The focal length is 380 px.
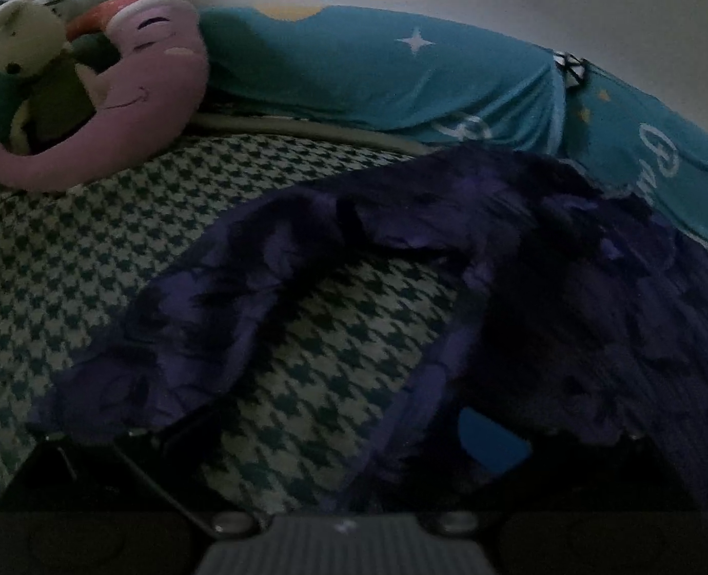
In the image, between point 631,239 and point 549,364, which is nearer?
point 549,364

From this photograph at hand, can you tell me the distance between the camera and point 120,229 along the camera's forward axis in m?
0.30

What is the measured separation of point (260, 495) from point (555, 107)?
19.46 inches

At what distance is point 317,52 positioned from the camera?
428mm

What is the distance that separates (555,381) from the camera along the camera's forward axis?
222mm

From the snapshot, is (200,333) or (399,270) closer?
(200,333)

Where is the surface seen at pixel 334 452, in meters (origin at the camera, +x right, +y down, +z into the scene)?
(-0.010, 0.084, 0.184)

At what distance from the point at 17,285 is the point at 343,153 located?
0.36 m

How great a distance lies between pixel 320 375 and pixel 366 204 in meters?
0.13

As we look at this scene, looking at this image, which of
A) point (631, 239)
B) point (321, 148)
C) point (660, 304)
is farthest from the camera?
point (321, 148)

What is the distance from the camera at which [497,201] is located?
0.995 feet

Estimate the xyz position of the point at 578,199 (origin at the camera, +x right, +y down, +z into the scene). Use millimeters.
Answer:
(234, -97, 346)

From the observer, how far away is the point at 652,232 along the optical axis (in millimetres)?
338

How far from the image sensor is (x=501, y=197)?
0.999 ft

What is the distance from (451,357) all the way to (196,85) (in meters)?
0.39

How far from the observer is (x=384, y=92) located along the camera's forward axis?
1.433 ft

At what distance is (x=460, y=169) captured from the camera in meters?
0.34

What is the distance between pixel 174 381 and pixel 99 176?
0.27 meters

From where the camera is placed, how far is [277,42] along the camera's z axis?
0.43m

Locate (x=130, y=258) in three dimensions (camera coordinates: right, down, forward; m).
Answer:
(-0.181, -0.027, 0.273)

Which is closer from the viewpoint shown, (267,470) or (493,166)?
(267,470)

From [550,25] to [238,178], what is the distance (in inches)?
18.72

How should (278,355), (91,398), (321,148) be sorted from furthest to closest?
(321,148), (278,355), (91,398)
